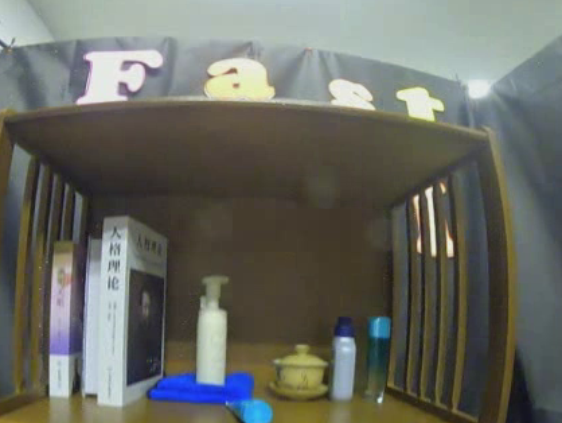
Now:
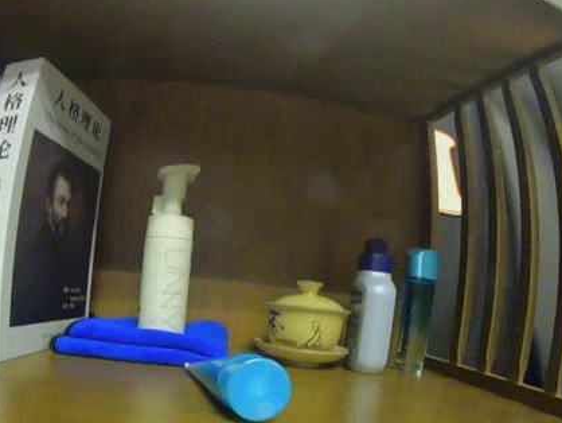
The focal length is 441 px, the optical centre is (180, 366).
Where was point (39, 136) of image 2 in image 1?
[133, 271]
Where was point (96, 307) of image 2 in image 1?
[167, 367]
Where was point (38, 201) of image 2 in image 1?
[134, 310]
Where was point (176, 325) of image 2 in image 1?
[220, 380]
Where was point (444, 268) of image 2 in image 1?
[395, 327]
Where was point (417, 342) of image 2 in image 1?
[378, 379]
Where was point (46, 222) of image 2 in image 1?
[139, 321]
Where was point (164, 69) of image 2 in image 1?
[198, 192]
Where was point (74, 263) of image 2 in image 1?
[154, 341]
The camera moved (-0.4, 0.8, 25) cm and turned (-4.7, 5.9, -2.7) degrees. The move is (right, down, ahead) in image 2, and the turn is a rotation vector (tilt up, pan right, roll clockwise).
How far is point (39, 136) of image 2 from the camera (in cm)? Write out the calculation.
In image 1: (133, 271)
Lens distortion: too large to triangulate
Estimated depth ≈ 27.2 cm
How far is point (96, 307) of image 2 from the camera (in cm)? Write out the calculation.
In image 1: (167, 367)
Lens distortion: too large to triangulate
Estimated depth ≈ 48.3 cm
